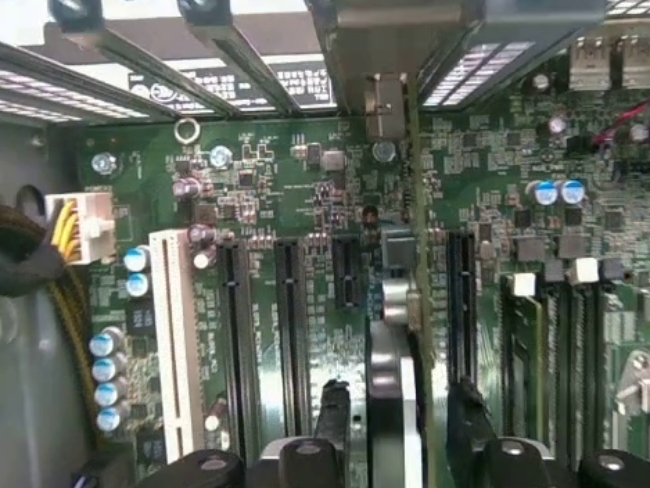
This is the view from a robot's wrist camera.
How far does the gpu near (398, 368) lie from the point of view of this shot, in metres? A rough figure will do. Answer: 0.12 metres
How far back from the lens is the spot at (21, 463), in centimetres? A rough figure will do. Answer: 18 centimetres
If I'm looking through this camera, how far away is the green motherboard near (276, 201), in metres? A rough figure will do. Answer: 0.20 metres
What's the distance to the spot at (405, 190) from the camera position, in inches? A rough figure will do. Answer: 8 inches
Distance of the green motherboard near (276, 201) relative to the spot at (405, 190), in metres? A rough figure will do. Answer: 0.05 metres
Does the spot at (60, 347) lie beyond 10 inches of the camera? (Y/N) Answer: N
